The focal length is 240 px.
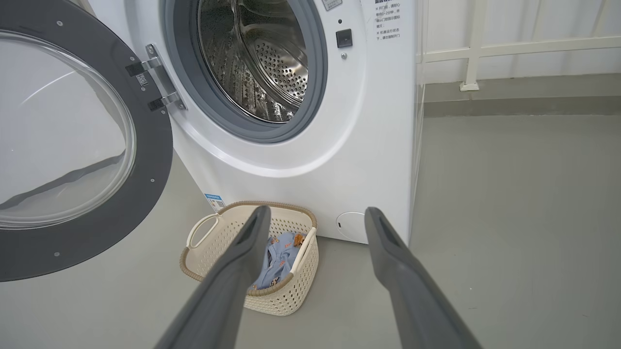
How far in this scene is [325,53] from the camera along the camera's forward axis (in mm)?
359

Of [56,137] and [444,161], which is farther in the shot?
[444,161]

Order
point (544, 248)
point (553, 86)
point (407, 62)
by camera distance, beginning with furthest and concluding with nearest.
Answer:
point (553, 86) > point (544, 248) > point (407, 62)

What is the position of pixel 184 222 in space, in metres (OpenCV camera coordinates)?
(-0.431, 0.173, 0.841)

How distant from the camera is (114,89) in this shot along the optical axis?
0.426 meters

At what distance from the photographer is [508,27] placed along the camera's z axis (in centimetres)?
88.1

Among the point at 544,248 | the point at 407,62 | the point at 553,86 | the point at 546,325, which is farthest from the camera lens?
the point at 553,86

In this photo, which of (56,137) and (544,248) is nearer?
(56,137)

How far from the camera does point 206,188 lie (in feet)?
2.295

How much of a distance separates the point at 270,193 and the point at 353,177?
0.228m

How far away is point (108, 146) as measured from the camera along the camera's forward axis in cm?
44.2

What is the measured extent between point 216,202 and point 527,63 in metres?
1.325

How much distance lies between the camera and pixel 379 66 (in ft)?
1.057

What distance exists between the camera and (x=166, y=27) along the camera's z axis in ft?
1.435

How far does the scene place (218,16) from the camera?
0.566m

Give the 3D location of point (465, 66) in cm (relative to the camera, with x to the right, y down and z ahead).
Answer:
(66.0, -44.7, 99.7)

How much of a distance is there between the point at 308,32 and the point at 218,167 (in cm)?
40.2

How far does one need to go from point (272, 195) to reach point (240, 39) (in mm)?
431

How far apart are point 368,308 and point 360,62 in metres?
0.450

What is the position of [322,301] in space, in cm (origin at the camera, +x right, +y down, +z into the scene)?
(3.0, 27.3, 50.7)

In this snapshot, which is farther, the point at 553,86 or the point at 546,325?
the point at 553,86

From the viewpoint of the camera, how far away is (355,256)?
57.7 cm

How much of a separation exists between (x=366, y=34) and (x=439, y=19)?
0.873 metres
